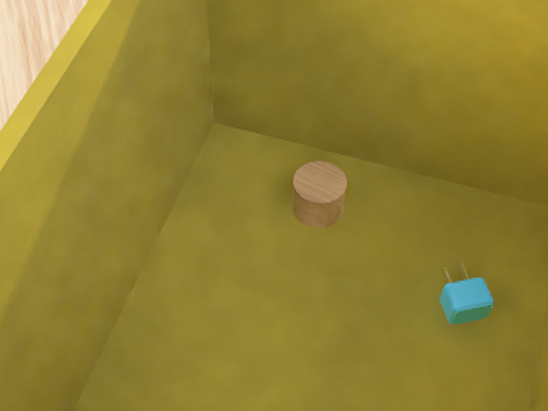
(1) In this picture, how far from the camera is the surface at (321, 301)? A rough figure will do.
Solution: 57 cm
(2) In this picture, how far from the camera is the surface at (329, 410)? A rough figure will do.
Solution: 52 cm
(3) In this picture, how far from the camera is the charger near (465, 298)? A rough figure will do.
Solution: 55 cm
